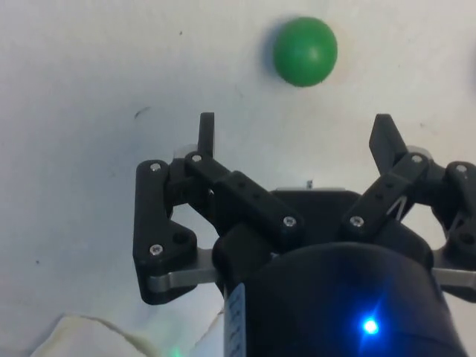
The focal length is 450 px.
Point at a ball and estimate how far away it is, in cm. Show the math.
Pixel: (305, 50)
Endpoints: (281, 78), (323, 23)
Size in the image = √((323 - 281)² + (78 - 23)²) = 69 px
Physical size ≈ 4.3 cm
Distance from the camera = focal length · physical size / size in the image = 450 · 4.3 / 69 = 28.0 cm
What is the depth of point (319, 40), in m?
0.284
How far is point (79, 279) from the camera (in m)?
0.484
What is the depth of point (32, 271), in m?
0.475
